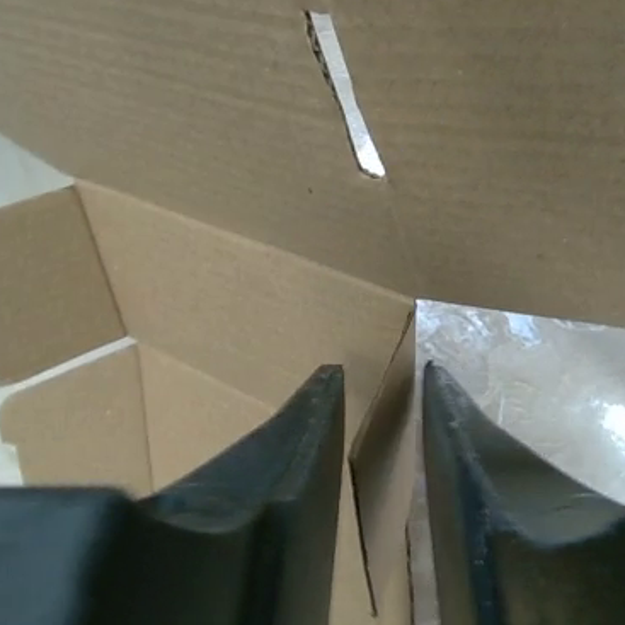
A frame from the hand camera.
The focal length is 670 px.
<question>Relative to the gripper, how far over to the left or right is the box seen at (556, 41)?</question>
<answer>2.0 cm right</answer>
